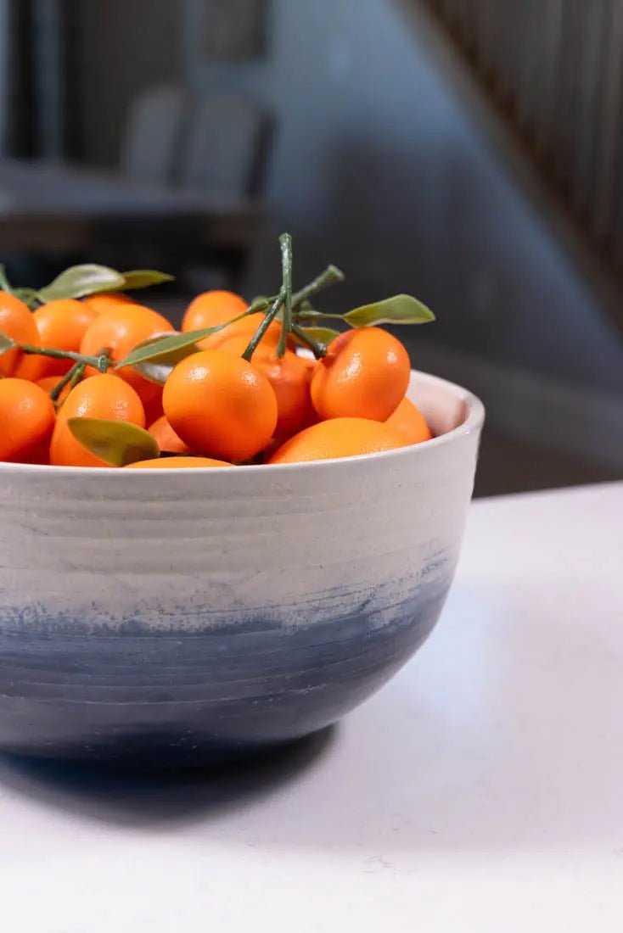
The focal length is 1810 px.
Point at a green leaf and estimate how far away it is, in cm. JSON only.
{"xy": [167, 348], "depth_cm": 80.4}
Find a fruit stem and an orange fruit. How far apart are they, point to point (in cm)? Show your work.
Fruit stem: at (286, 291), depth ≈ 81.9 cm
Orange fruit: at (338, 440), depth ≈ 78.3 cm
Difference in the image plane ≈ 7.2 cm
Depth difference = 81.9 - 78.3 = 3.6 cm
Distance = √(difference in the image plane² + depth difference²) = √(7.2² + 3.6²) = 8.0 cm
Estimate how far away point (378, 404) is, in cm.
82.3
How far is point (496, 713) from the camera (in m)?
0.870
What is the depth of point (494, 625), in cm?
98.5
